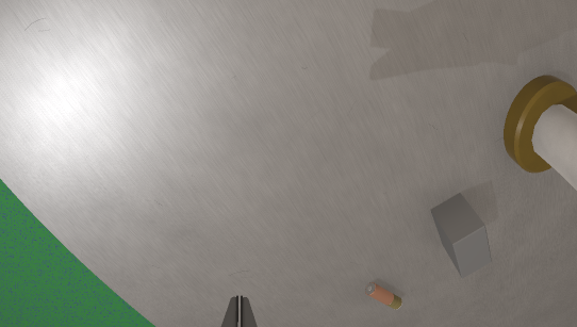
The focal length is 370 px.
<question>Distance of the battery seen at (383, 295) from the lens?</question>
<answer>14.2 inches</answer>
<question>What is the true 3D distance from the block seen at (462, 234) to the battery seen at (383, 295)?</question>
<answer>4.6 inches</answer>
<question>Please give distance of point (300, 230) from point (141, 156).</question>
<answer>5.9 inches</answer>
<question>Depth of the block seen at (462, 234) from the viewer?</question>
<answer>11.2 inches</answer>
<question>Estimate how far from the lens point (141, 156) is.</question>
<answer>10.5 inches</answer>
